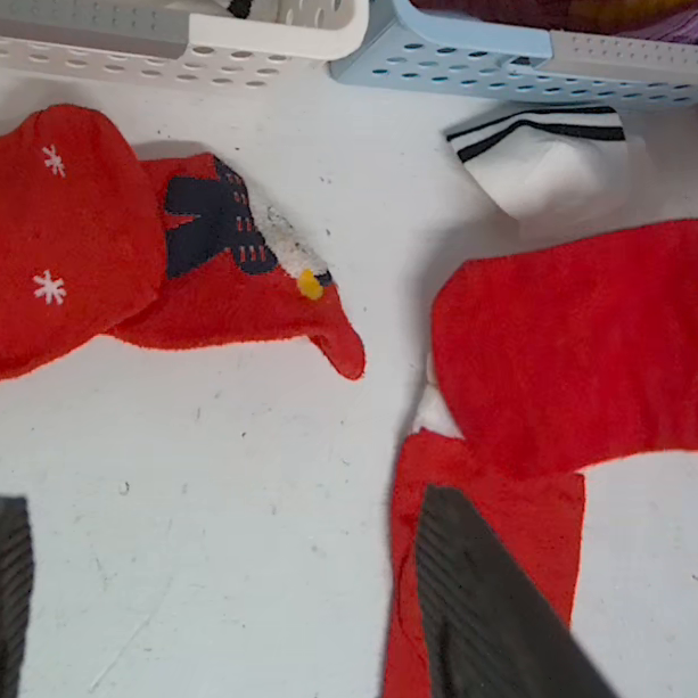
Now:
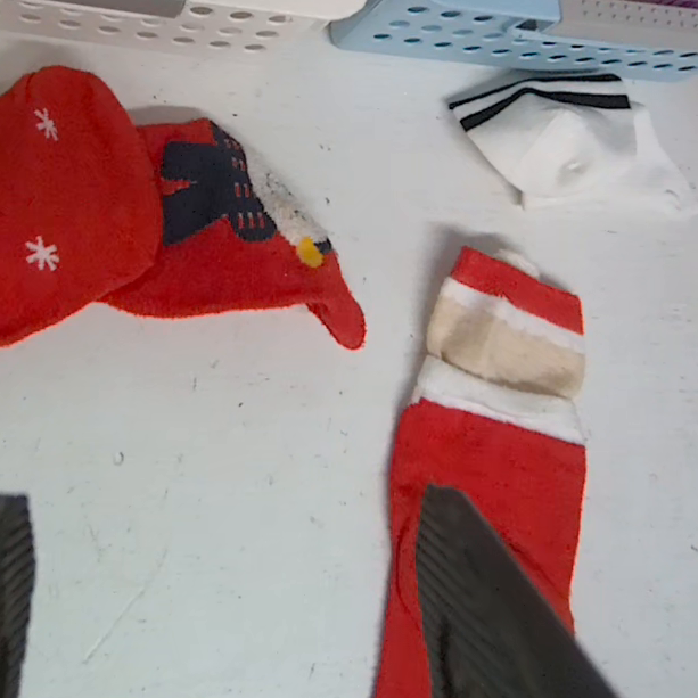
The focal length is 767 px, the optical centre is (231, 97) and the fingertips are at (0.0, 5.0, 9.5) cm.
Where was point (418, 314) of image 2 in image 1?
[418, 344]
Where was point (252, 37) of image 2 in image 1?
[253, 74]
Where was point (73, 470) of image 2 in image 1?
[79, 500]
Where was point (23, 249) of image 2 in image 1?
[31, 283]
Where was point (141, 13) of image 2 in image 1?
[145, 54]
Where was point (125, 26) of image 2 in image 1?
[130, 65]
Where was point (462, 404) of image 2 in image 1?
[462, 433]
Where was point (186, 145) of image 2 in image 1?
[189, 179]
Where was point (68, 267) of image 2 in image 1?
[75, 300]
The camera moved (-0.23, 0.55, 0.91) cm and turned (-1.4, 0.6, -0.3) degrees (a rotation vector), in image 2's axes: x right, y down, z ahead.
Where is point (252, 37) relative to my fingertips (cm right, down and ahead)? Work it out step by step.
Same point in image 1: (253, 74)
Lens distortion: small, but non-square pixels can throw off triangulation
Depth by eye ≈ 29.7 cm
Right of the camera = (x − centre x) × depth / focal length = (252 − 231) × 29.7 / 767 = 0.8 cm
Down from the camera = (y − centre y) × depth / focal length = (37 − 97) × 29.7 / 767 = -2.3 cm
From the fingertips = (right, down, depth) − fingertips = (0.8, -2.3, 29.7) − (0.0, 5.0, 9.5) = (0.8, -7.3, 20.2) cm
If I closed now, would that point be between the fingertips? no
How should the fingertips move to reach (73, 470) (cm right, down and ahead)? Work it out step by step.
Same point in image 1: (79, 500)
Lens distortion: small
Corrected for the turn = (79, 500) rotated by (1.4, -0.6, 0.3) degrees = (71, 476)
Disparity in y = 476 − 470 = 6 px, too small to triangulate
Depth by eye ≈ 26.9 cm
Right of the camera ≈ -5.5 cm
Down from the camera ≈ 12.3 cm
From the fingertips = (right, down, depth) − fingertips = (-5.5, 12.3, 26.9) − (0.0, 5.0, 9.5) = (-5.5, 7.3, 17.4) cm
If I closed now, would that point be between the fingertips? no
